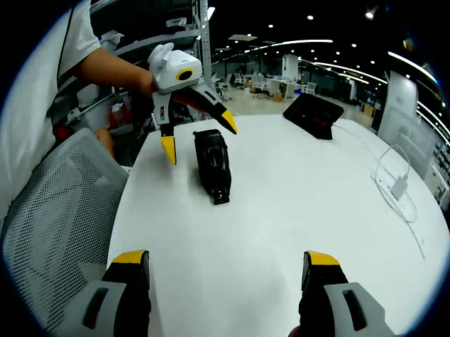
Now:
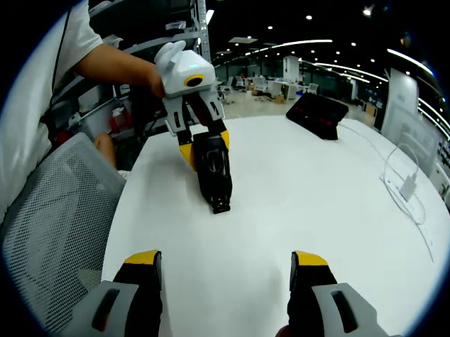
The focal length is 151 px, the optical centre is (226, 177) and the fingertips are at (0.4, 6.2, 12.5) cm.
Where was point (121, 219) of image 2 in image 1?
[124, 213]
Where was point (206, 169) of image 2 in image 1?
[208, 164]
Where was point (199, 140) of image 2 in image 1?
[200, 137]
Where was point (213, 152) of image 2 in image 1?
[214, 149]
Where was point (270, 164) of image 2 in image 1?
[267, 161]
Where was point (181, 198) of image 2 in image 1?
[182, 191]
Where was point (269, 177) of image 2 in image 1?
[266, 173]
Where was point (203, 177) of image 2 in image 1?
[204, 170]
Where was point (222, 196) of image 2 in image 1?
[222, 188]
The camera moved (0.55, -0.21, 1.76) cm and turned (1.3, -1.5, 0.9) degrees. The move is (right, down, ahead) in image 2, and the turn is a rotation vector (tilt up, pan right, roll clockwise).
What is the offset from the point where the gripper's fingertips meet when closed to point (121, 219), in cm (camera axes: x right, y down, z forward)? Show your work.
Match in image 1: (124, 213)
Lens distortion: too large to triangulate
Estimated depth ≈ 20.5 cm
Right of the camera ≈ -18.0 cm
Down from the camera ≈ 7.1 cm
Offset = (right, down, depth) - fingertips = (-18.0, 7.1, 20.5) - (0.4, 6.2, 12.5) = (-18.4, 0.9, 8.0) cm
Would closing now pinch that exact spot? no
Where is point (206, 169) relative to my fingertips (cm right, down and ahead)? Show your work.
Match in image 1: (208, 164)
Lens distortion: small
Corrected for the turn = (208, 164) rotated by (-1.3, 1.5, -0.9) degrees = (212, 168)
Disparity in x = 212 - 206 = 6 px, too small to triangulate
Estimated depth ≈ 20.2 cm
Right of the camera = (x - centre x) · depth / focal length = (206 - 226) · 20.2 / 151 = -2.7 cm
Down from the camera = (y - centre y) · depth / focal length = (169 - 177) · 20.2 / 151 = -1.1 cm
Offset = (right, down, depth) - fingertips = (-2.7, -1.1, 20.2) - (0.4, 6.2, 12.5) = (-3.1, -7.3, 7.7) cm
Would closing now pinch that exact spot? no
